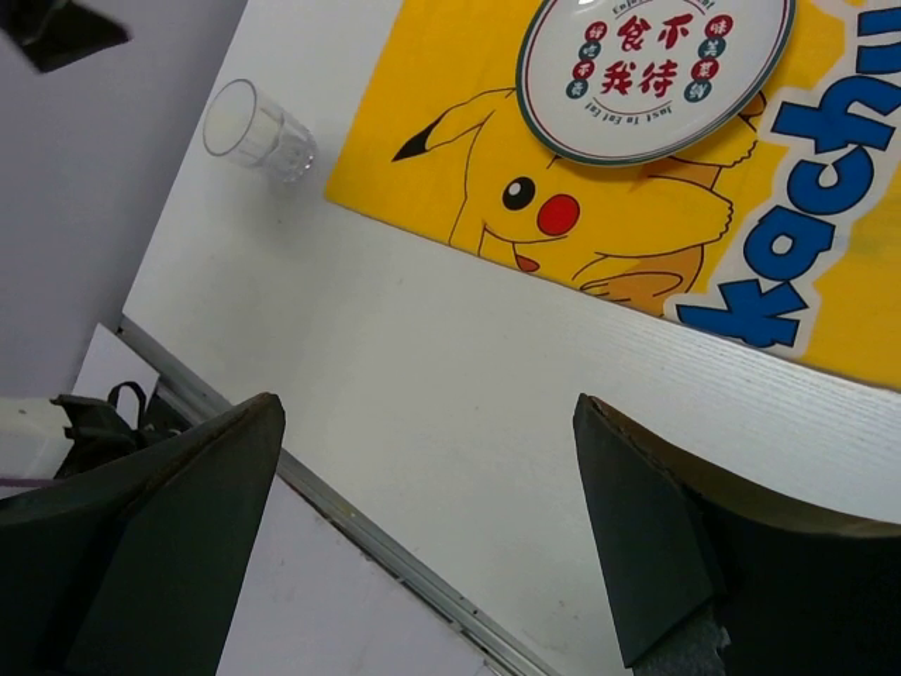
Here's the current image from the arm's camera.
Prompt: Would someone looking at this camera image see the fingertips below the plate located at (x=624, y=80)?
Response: yes

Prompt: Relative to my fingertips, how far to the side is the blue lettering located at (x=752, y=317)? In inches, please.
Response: right by 7.8

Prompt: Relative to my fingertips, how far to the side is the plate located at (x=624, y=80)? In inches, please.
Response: right by 5.5

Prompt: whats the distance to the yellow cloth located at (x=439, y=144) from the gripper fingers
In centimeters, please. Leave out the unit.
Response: 42.2

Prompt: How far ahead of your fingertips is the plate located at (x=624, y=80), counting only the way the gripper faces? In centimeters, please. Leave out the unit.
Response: 34.9

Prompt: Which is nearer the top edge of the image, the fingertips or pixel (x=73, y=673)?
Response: the fingertips

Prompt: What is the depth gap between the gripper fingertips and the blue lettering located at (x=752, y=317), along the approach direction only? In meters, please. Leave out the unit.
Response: 0.156

